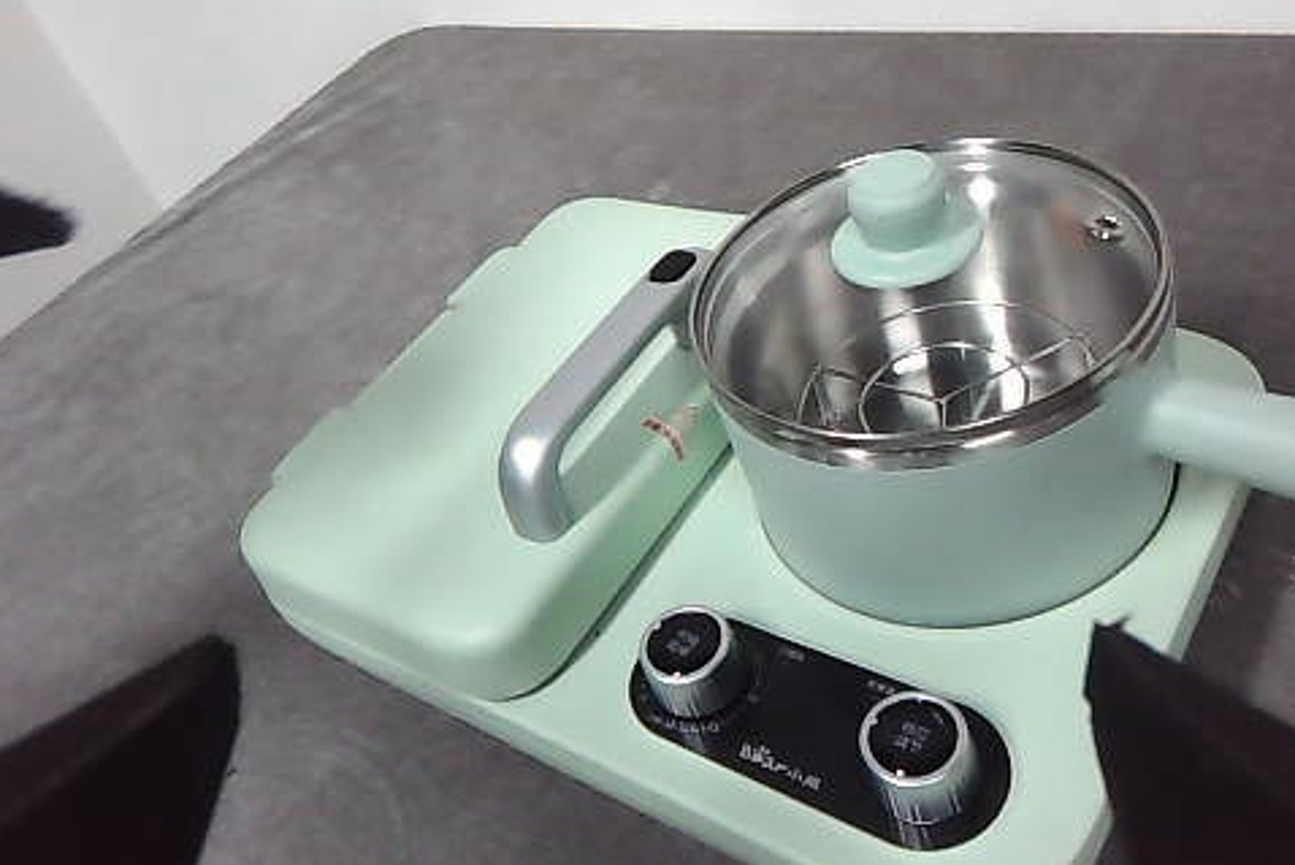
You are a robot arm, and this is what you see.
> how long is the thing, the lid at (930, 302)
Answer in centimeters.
15.1 centimetres
